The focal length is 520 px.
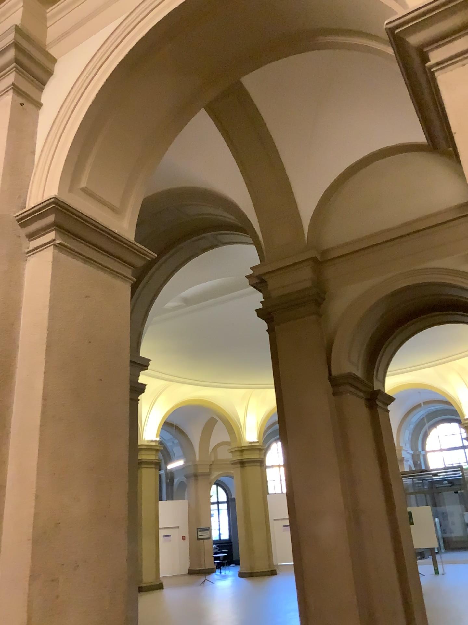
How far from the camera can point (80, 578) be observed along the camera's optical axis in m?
2.10

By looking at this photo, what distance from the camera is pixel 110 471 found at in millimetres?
2383

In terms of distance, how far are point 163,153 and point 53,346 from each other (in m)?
1.40

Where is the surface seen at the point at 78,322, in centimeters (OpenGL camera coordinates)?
(-74, -8, -249)

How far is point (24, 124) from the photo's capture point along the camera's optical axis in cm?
279

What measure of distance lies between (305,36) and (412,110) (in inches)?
32.3

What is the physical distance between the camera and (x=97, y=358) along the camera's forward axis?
2.52 meters

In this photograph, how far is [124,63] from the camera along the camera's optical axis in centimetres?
262

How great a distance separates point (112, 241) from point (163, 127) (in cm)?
76

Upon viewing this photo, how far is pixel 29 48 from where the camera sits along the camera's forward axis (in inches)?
114

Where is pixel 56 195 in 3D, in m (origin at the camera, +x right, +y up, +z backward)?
(-0.87, 0.54, -2.56)

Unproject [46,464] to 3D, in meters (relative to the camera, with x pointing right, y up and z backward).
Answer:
(-0.75, -0.64, -2.10)

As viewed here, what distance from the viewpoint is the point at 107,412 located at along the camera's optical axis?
247 cm

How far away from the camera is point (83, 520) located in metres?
2.18

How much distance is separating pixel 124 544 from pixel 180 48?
243 cm

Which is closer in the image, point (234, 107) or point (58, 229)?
point (58, 229)

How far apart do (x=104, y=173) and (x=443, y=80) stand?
1778 mm

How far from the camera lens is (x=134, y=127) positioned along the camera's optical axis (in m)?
2.87

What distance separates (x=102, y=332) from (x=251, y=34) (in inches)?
66.8
